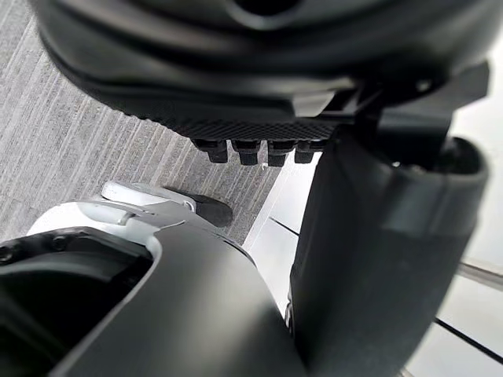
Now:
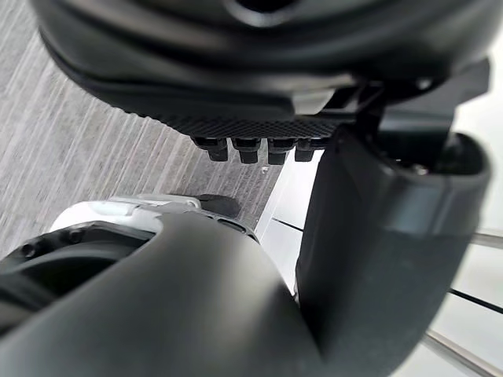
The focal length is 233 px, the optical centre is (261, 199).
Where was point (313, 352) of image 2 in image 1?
out of view
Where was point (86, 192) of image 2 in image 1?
[82, 180]
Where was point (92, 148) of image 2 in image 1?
[88, 137]
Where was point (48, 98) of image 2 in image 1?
[45, 83]
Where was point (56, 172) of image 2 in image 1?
[52, 159]
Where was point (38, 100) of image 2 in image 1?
[35, 85]
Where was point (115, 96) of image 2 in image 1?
on the gripper
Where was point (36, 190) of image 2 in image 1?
[32, 177]
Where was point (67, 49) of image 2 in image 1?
on the gripper
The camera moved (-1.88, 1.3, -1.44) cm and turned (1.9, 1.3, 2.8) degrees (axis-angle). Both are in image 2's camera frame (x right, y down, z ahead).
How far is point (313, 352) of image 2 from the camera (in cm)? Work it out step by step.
In image 1: out of view, so can't triangulate
Estimated depth ~ 6.3 cm
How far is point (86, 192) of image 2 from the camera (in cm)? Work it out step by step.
In image 1: (82, 180)
Lens distortion: small
With the camera's turn undone = (82, 180) rotated by (-1.9, -1.3, -2.8) degrees = (73, 197)
Parallax in x = 73 - 86 = -13 px
Pixels from centre = 73 - 261 = -188 px
Depth = (focal length * move right - pixels from centre * move ahead) / parallax = (233 * (-1.88) - (-188) * (-1.44)) / (-13) = (-438.04 - 270.72) / (-13) = -708.76 / (-13) = 54.5 cm
